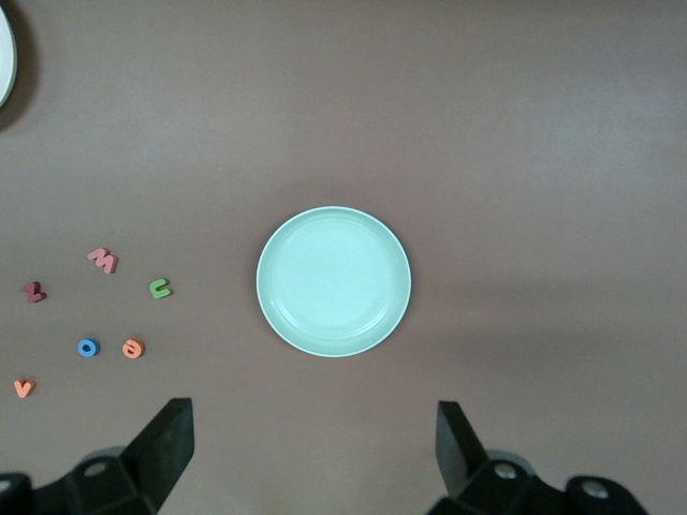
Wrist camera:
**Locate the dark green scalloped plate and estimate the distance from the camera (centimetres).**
There isn't a dark green scalloped plate in this view.

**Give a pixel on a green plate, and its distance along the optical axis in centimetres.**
(x=334, y=282), 55.6 centimetres

